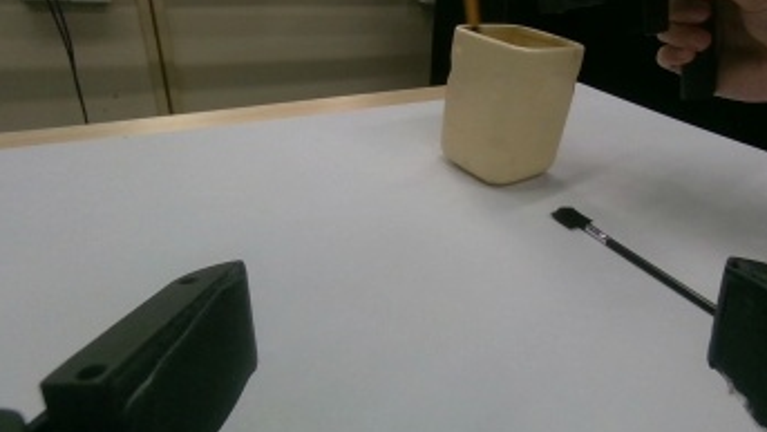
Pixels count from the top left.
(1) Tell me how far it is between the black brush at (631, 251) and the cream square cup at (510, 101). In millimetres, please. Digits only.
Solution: 138
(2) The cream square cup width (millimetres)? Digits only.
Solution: 99
